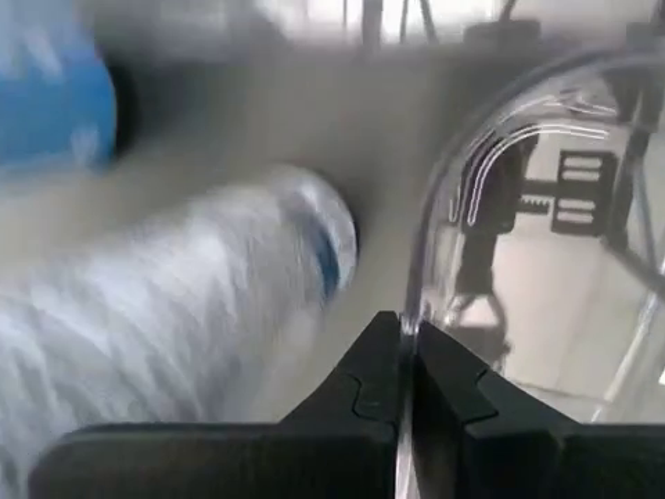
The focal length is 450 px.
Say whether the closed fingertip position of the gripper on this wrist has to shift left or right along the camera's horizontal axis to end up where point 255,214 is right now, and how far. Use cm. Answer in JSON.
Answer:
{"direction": "left", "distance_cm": 4.2}

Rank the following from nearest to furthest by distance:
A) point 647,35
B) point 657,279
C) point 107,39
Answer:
1. point 647,35
2. point 657,279
3. point 107,39

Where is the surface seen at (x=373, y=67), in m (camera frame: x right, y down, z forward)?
(0.015, -0.066, 0.161)

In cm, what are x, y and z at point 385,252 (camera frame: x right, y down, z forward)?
(2.2, 0.1, 18.2)

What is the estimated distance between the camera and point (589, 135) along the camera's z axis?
0.502 feet

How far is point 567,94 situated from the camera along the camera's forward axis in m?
0.150

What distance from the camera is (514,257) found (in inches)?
6.79

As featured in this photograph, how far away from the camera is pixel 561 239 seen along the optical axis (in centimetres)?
16.6

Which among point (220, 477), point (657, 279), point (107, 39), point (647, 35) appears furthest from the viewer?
point (107, 39)

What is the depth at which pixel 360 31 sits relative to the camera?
159mm

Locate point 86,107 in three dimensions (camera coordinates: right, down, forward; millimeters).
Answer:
(-90, -52, 171)

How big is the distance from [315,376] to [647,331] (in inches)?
5.59

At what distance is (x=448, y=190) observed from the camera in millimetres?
169

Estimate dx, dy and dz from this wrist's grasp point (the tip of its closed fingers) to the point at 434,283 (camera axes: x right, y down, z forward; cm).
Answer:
(2.5, -0.6, 7.5)

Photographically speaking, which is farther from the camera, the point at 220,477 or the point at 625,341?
the point at 625,341

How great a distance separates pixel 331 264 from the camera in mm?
166

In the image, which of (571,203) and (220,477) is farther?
(571,203)

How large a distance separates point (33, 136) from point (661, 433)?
0.178m

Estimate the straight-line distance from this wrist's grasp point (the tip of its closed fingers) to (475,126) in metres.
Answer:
0.088

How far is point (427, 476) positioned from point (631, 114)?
0.142 meters

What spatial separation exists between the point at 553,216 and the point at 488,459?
137 millimetres

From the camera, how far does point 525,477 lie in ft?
0.135

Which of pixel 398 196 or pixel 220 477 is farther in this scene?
pixel 398 196

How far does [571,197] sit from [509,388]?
121mm

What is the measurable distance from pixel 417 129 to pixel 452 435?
12.4cm

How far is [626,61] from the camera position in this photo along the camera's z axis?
0.144 meters

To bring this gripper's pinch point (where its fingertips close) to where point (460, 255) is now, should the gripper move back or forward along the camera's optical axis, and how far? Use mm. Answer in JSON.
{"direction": "forward", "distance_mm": 69}
